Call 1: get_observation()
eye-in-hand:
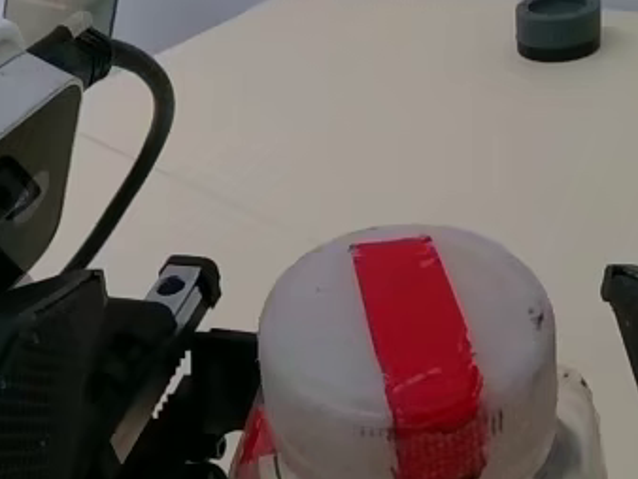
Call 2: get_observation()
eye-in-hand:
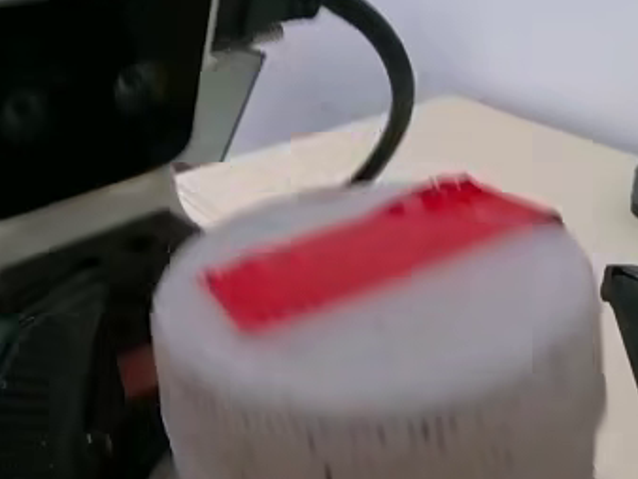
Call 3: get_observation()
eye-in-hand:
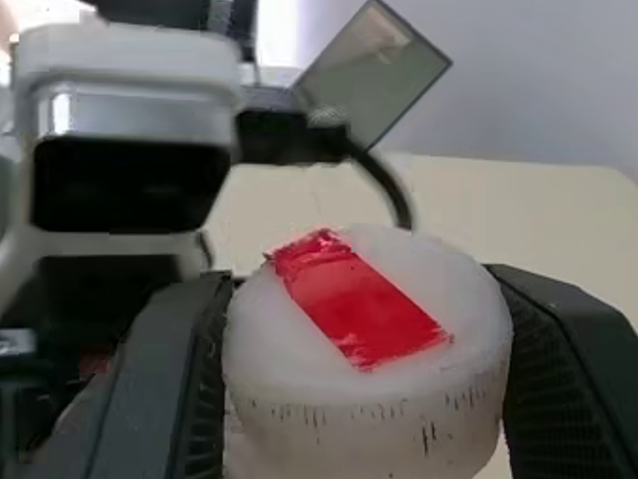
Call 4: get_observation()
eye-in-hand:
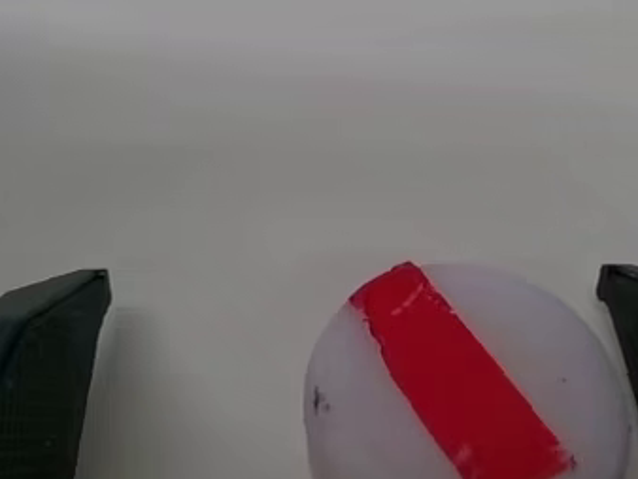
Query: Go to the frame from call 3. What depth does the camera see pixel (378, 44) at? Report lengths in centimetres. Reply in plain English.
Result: From the lens, pixel (378, 44) is about 105.0 cm away.
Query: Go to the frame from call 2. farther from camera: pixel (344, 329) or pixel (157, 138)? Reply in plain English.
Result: When pixel (344, 329) and pixel (157, 138) are compared by camera distance, the farther is pixel (157, 138).
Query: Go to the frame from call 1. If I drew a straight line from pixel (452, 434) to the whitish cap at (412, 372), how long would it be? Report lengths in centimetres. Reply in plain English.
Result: Measured in 3D, the distance from pixel (452, 434) to the whitish cap at (412, 372) is 0.8 cm.
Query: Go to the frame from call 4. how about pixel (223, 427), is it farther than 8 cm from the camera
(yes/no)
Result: Yes.
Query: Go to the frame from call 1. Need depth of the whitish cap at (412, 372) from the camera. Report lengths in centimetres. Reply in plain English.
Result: The depth of the whitish cap at (412, 372) is 8.7 cm.
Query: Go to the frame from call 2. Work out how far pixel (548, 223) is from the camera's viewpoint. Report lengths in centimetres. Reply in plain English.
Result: Pixel (548, 223) lies at roughly 8.9 cm from the camera.
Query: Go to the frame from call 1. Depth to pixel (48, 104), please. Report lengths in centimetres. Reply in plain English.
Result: From the lens, pixel (48, 104) is about 11.6 cm away.
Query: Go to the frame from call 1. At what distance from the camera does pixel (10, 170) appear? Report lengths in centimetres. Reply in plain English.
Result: Relative to the camera, pixel (10, 170) sits at a depth of 11.2 cm.
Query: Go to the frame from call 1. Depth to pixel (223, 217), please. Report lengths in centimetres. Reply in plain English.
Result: From the lens, pixel (223, 217) is about 47.9 cm away.
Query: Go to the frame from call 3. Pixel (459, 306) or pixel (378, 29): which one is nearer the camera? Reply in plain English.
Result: In the depth comparison of pixel (459, 306) and pixel (378, 29), the closer one is pixel (459, 306).
